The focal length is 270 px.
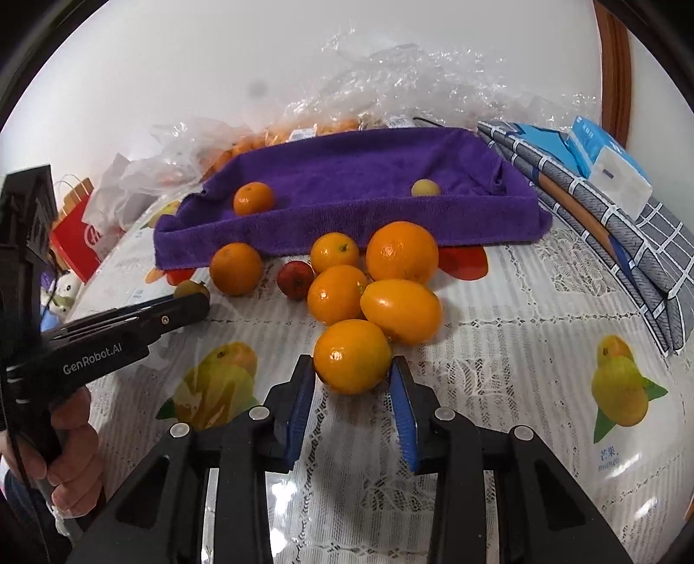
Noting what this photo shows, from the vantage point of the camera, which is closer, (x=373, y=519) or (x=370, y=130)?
(x=373, y=519)

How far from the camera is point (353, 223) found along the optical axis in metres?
0.18

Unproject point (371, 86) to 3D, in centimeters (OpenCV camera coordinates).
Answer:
(3.3, -35.8, 35.5)

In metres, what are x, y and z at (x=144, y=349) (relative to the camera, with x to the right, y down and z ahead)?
(-0.097, 0.025, 0.095)

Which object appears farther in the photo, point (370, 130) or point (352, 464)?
point (370, 130)

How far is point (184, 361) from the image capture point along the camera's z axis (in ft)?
0.49

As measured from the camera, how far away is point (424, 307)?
0.405 feet

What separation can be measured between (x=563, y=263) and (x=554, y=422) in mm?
126

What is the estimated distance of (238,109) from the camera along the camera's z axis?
42.1cm

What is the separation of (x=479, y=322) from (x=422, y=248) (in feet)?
0.18

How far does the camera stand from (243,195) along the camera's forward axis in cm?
22.9

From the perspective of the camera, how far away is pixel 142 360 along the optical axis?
153mm

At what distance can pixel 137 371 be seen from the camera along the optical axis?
0.480 feet

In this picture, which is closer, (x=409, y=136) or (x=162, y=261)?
(x=162, y=261)

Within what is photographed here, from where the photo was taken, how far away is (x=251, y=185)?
0.23 meters

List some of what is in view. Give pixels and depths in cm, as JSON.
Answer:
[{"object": "worktop", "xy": [499, 347], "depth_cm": 12.9}, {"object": "orange", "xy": [352, 356], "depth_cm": 10.7}]

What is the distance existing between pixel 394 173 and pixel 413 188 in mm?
66

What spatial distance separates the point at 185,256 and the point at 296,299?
0.13 m
